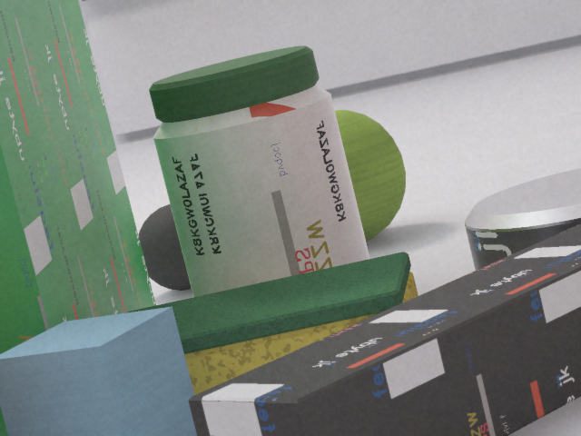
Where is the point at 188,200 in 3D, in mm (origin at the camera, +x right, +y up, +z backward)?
(-38, 7, -731)

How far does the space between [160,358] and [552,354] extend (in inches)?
4.95

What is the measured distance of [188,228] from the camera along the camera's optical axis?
737 mm

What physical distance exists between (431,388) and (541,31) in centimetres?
109.0

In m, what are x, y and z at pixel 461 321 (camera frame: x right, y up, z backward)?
(0.046, -0.028, -0.524)

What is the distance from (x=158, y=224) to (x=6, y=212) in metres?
0.250

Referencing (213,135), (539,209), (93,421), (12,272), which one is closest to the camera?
(93,421)

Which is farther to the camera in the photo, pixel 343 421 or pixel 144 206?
pixel 144 206

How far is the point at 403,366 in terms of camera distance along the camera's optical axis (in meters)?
0.506

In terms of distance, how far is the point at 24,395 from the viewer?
1.939ft

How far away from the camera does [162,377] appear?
600mm

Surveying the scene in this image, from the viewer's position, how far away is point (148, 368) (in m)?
0.594

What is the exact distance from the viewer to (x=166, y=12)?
1650 millimetres

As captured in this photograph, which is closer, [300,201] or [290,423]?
[290,423]

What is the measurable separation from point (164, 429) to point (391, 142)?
0.314 meters

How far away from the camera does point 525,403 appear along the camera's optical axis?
537 mm

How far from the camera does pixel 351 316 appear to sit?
2.080 ft

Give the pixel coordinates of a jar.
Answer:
(255, 171)
